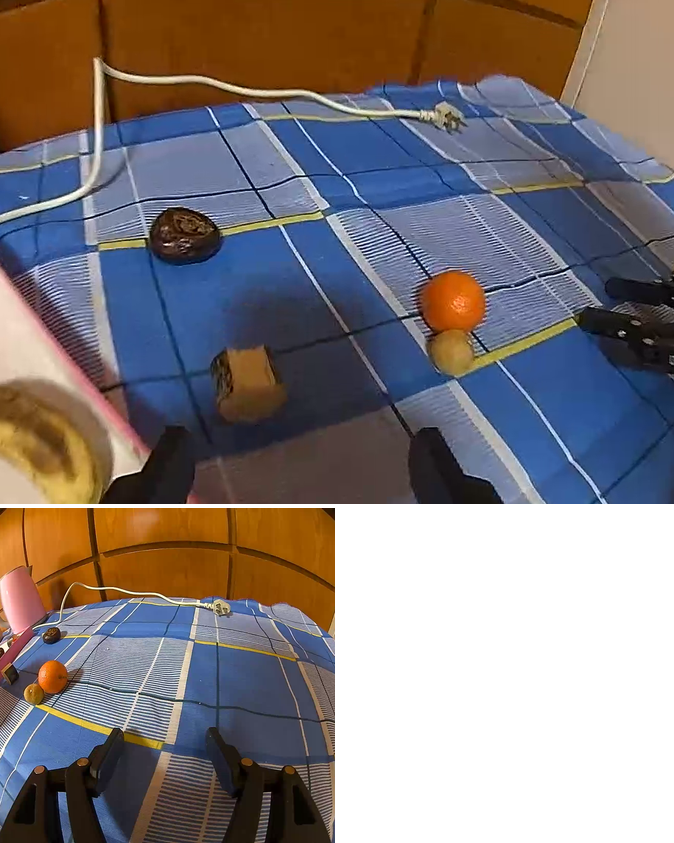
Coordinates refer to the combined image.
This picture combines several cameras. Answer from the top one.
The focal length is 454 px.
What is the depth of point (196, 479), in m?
0.187
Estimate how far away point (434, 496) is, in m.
0.093
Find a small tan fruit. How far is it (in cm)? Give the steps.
Location: (450, 351)
Edge pixels: (446, 331), (457, 376)
Apparent span = sqrt((457 - 446)^2 + (376 - 331)^2) = 46 px
Real span: about 2.6 cm
Distance = focal length * real span / apparent span = 454 * 2.6 / 46 = 25.7 cm
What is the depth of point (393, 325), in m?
0.267
